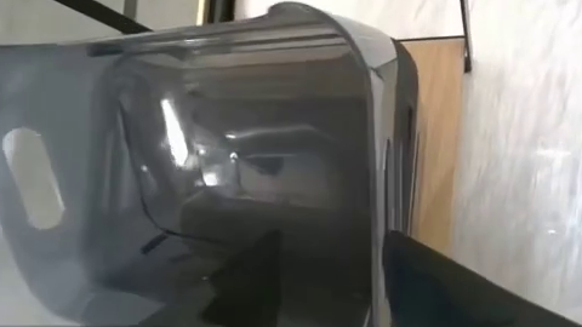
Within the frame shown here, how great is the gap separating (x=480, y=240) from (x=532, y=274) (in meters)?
0.037

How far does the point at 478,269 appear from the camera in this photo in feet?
0.852

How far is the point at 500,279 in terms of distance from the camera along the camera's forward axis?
25.3cm

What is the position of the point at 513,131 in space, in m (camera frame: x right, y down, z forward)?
(0.146, -0.021, 0.256)

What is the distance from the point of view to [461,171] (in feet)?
0.881

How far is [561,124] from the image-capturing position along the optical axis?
244 millimetres

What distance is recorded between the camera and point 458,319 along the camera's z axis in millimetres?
65

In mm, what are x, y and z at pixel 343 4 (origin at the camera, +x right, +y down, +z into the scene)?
(42, -126, 315)

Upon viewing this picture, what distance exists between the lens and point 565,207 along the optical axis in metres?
0.240

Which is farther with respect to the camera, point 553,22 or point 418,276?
point 553,22

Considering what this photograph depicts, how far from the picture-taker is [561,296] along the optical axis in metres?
0.237

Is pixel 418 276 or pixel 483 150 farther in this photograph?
pixel 483 150

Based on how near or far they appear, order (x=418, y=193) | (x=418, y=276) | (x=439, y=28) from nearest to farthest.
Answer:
1. (x=418, y=276)
2. (x=418, y=193)
3. (x=439, y=28)

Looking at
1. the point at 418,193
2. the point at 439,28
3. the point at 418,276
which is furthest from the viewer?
the point at 439,28

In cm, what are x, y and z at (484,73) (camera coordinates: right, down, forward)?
(13.1, -6.1, 26.6)

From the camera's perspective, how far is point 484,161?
0.262 metres

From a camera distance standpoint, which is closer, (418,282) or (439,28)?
(418,282)

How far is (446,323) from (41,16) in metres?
2.285

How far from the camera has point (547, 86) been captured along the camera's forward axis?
24.9 centimetres

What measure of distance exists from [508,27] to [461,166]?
0.097 m

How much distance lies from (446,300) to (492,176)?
0.220m

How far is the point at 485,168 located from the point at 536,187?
1.27 inches

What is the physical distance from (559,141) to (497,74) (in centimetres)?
5.8
